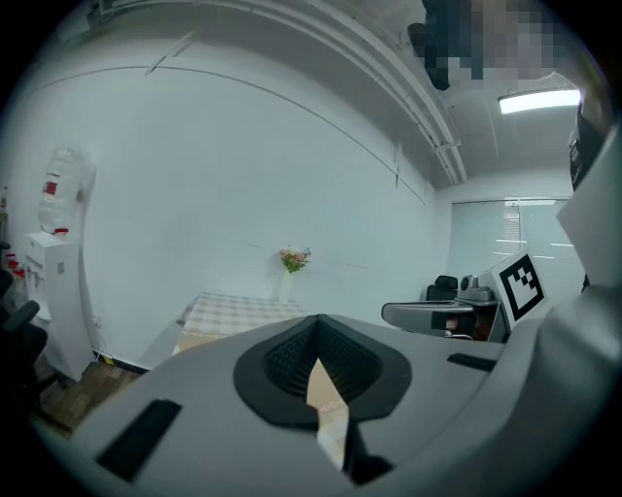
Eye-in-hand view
What's the depth of point column 293, row 207 in this frame, in centimetres? Answer: About 89.9 cm
How far does the camera sit from point column 256, row 222, in centimetres? Answer: About 79.6 cm
camera to point column 320, row 273 distance pls
(in centimetres) Answer: About 102.5 cm
Please compute the straight-line distance between point column 293, row 207 and point column 229, row 347. (in centimetres) Answer: About 89.2 cm
I'm wondering how far point column 256, row 222 is from point column 320, row 273. (in centimetres) Answer: About 54.5 cm
Find the distance between point column 447, row 242 and the camera. (in centimetres) Answer: About 210.0 cm
Guess how far point column 229, row 347 is from the lens. (in centimetres) Answer: About 6.2 cm
